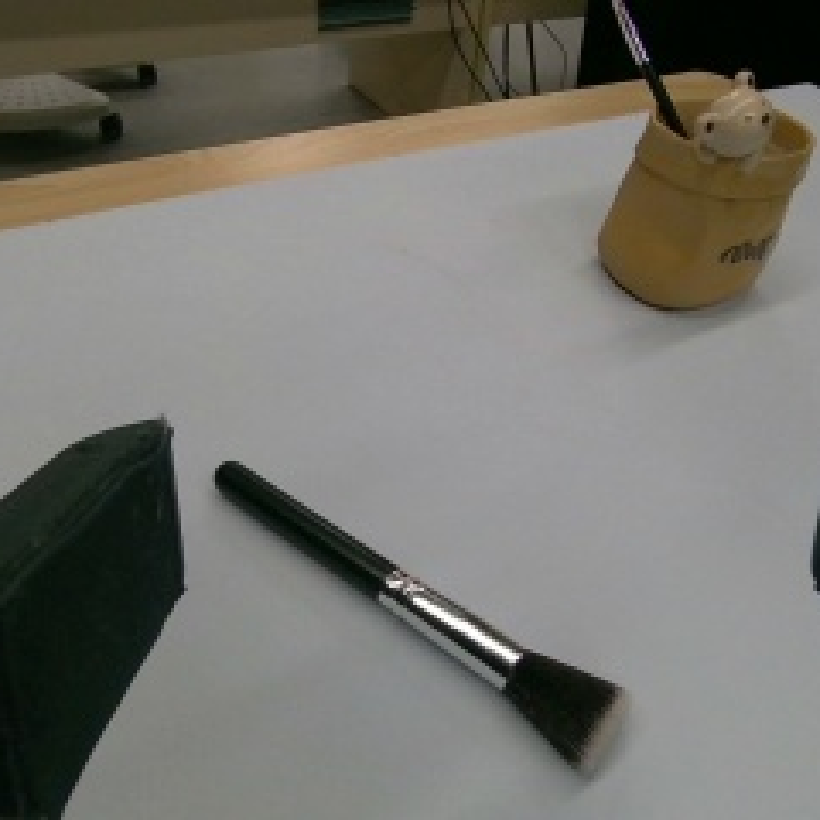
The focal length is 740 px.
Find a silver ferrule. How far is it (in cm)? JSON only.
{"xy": [428, 609], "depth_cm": 21.9}
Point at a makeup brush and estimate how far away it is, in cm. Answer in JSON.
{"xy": [568, 702], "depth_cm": 19.8}
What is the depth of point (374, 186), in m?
0.429
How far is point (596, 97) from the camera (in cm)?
61.0
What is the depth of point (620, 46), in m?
1.473
